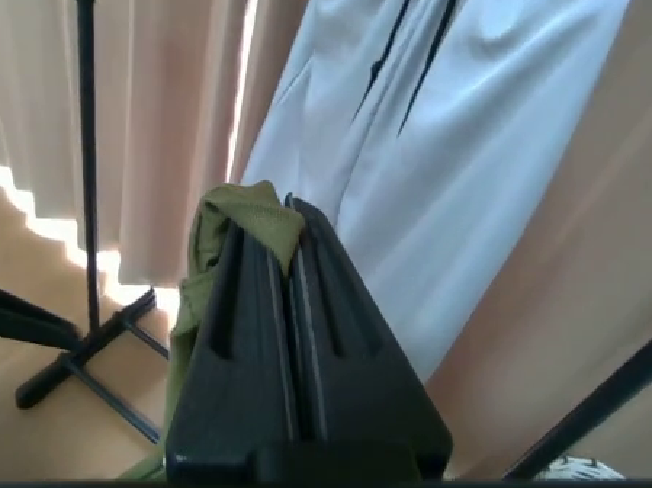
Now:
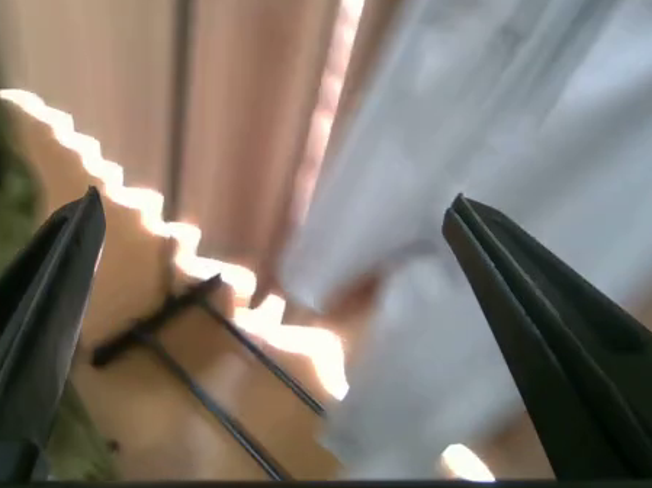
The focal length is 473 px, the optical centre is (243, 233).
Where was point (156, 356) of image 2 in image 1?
[88, 388]
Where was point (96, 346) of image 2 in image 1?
[18, 388]
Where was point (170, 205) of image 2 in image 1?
[87, 233]
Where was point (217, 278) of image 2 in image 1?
[150, 301]
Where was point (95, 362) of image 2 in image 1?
[20, 404]
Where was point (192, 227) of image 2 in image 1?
[112, 254]
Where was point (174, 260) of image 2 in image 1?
[102, 290]
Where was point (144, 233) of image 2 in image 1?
[70, 265]
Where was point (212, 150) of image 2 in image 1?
[130, 174]
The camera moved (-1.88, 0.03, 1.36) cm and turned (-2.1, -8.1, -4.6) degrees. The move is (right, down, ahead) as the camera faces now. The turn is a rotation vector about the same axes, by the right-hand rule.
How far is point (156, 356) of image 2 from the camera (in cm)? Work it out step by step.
Same point in image 1: (88, 388)
Lens distortion: small
Without the rotation = (88, 388) rotated by (2.1, 8.1, 4.6) degrees = (150, 354)
Shift in x = 150 − 156 = -6 px, too small to triangulate
Depth by eye ≈ 98.8 cm
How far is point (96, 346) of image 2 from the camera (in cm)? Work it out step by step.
Same point in image 1: (18, 388)
Lens distortion: small
Without the rotation = (18, 388) rotated by (2.1, 8.1, 4.6) degrees = (87, 346)
Shift in x = 87 − 96 = -9 px, too small to triangulate
Depth by eye ≈ 99.6 cm
